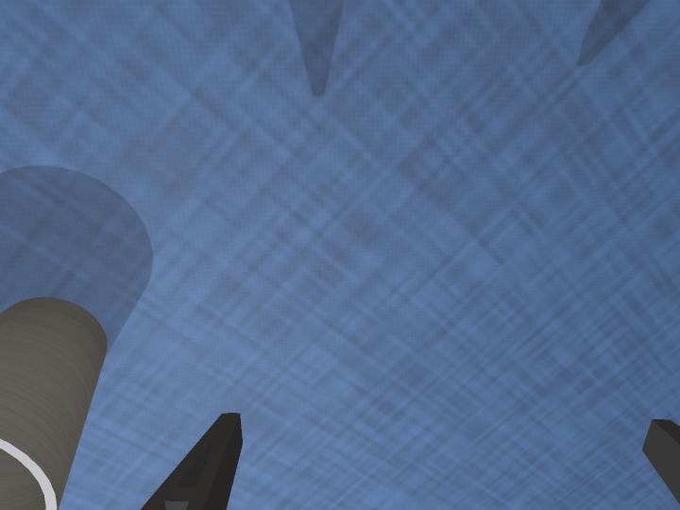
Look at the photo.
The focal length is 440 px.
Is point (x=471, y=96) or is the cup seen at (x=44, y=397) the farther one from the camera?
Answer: The farther one is point (x=471, y=96).
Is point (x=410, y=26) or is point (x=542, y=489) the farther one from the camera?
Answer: The farther one is point (x=542, y=489).
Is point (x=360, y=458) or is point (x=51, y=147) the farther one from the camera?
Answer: The farther one is point (x=360, y=458).
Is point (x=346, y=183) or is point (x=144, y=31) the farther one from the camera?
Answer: The farther one is point (x=346, y=183).
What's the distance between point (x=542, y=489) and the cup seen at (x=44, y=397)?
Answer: Roughly 0.310m in a straight line.
